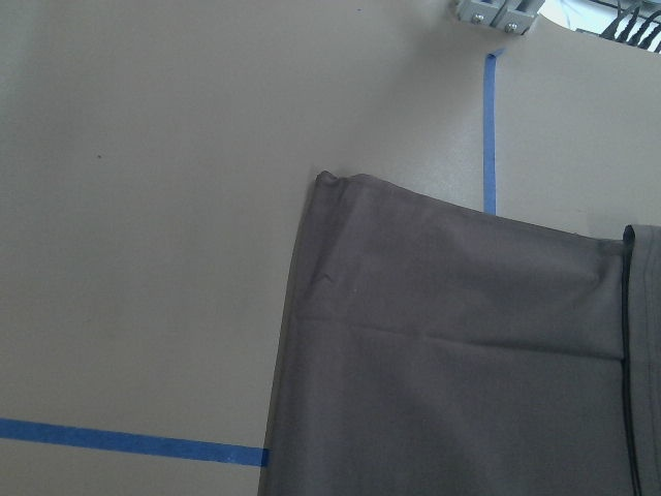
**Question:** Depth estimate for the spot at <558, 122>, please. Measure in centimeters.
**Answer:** 41.6 cm

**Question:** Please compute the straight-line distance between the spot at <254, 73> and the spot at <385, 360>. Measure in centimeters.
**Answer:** 23.8 cm

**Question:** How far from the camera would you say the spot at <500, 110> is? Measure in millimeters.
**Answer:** 409 mm

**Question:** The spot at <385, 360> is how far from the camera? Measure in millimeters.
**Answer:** 317 mm

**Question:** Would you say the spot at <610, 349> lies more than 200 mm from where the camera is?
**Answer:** Yes

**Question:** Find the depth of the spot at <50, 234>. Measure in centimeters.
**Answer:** 30.5 cm

